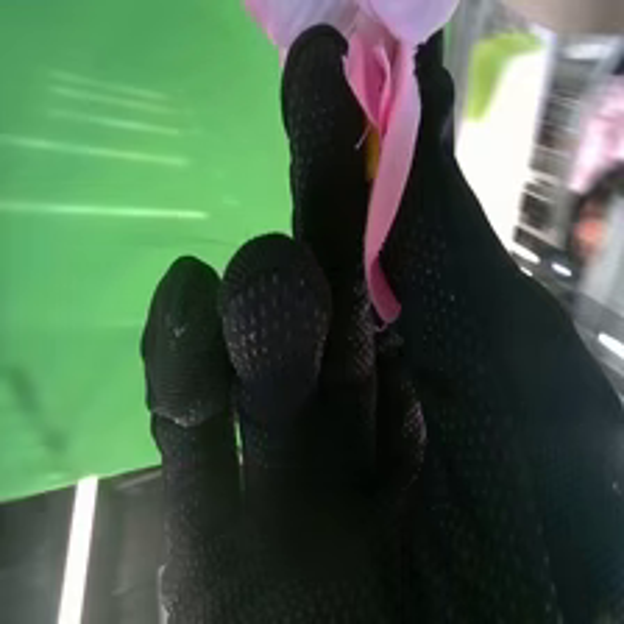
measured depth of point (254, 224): 1199 millimetres
